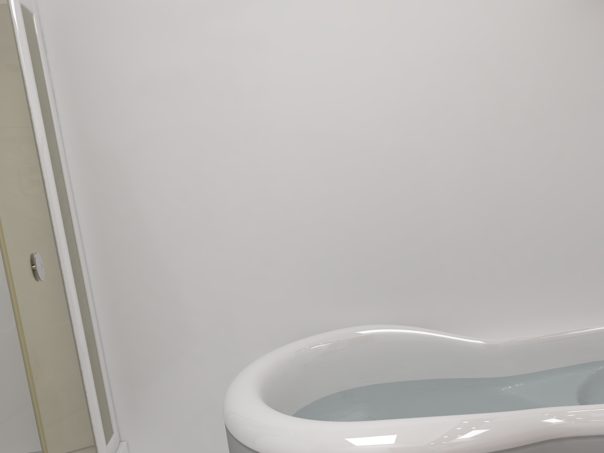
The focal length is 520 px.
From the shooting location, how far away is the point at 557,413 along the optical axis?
1.38m

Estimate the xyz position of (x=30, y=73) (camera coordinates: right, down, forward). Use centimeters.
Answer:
(-105, -59, 202)

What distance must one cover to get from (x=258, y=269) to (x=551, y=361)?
1.21 metres

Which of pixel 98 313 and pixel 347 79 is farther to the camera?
pixel 98 313

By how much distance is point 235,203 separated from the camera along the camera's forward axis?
2.26m

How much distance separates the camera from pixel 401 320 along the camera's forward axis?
2256mm

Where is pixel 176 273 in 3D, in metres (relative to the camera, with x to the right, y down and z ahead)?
(-0.55, 0.21, 2.31)

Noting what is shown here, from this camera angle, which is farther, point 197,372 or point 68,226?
point 197,372

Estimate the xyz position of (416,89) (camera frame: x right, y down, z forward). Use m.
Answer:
(0.47, -0.57, 2.17)

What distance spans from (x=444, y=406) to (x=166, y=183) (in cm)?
143

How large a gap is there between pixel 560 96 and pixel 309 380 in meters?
1.52

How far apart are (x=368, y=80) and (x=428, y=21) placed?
334 millimetres

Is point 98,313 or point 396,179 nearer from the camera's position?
point 396,179

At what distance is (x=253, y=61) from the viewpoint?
220 cm

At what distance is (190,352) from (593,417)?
159 cm

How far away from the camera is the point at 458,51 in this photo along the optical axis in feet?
7.02

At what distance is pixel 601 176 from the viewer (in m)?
2.15

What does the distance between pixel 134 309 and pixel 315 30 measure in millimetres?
1444

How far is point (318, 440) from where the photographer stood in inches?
51.2

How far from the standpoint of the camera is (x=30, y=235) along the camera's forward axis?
1921 mm

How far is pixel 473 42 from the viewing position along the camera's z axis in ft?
6.99
